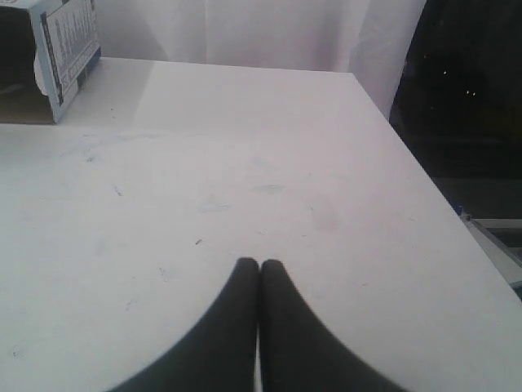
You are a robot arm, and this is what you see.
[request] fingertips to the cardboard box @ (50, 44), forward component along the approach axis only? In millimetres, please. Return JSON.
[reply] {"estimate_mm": 376}
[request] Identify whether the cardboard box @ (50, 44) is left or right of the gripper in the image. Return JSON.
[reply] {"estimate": "left"}
